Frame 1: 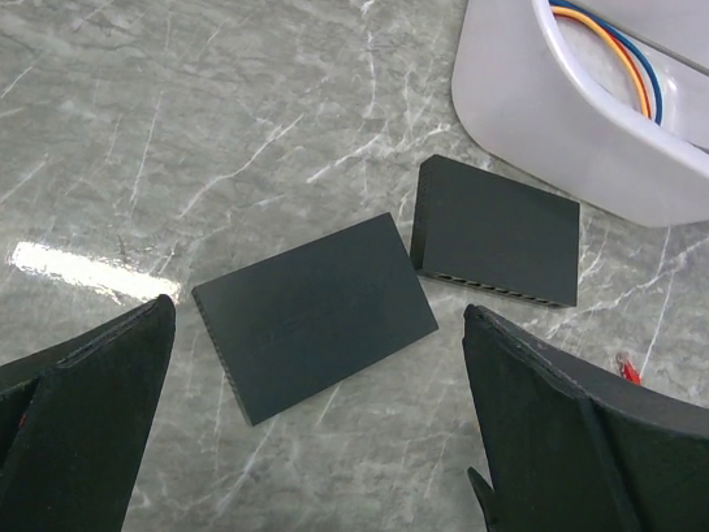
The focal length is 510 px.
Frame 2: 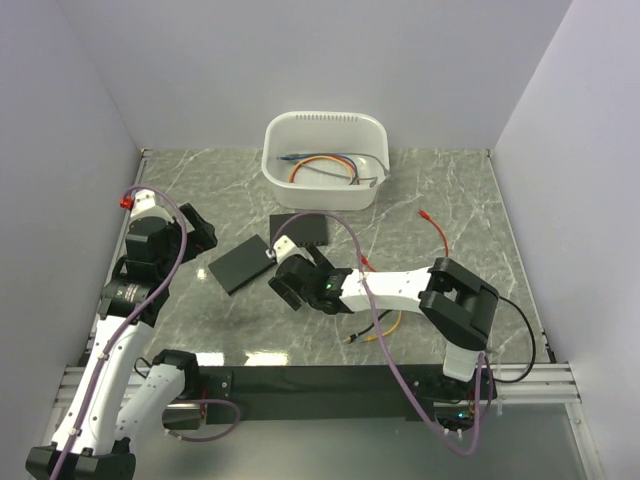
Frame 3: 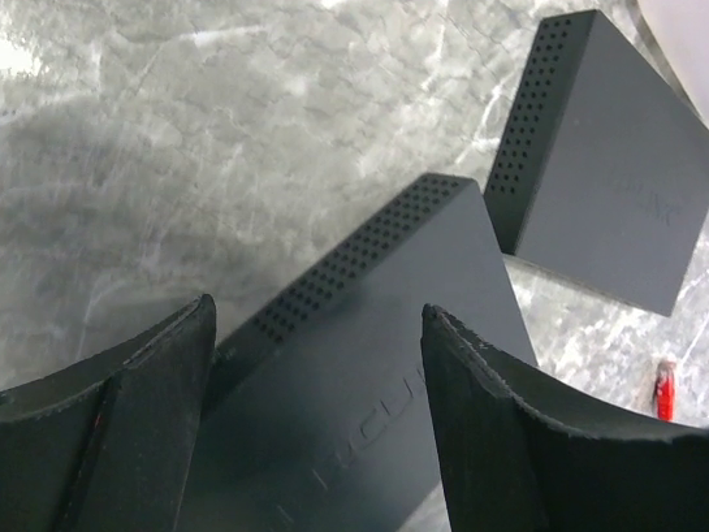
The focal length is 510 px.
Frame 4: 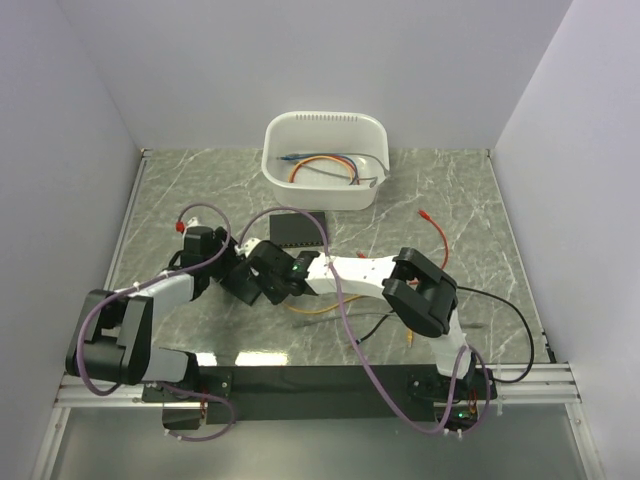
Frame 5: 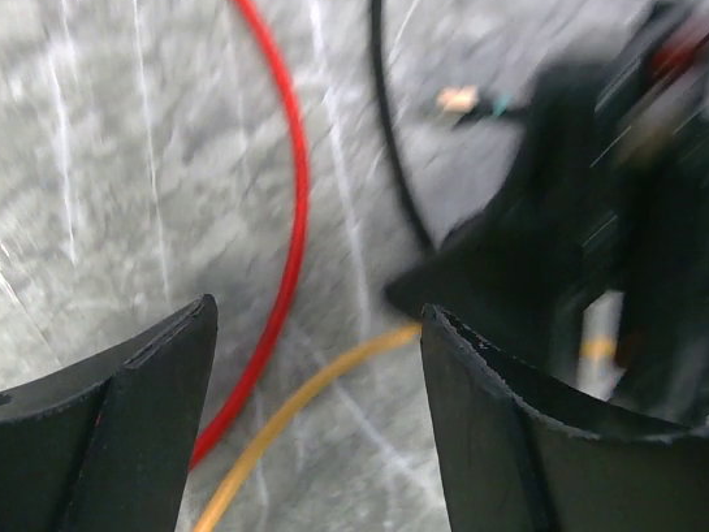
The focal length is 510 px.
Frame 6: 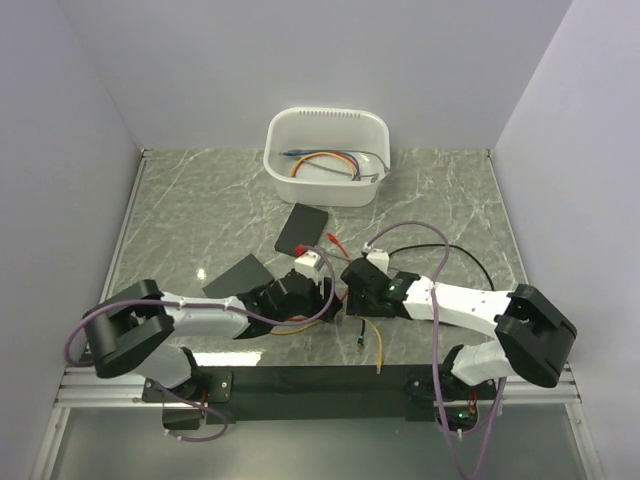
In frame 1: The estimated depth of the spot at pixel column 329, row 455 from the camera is 0.372 m.
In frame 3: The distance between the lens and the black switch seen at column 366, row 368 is 0.164 m.
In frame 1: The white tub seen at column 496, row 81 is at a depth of 0.400 m.
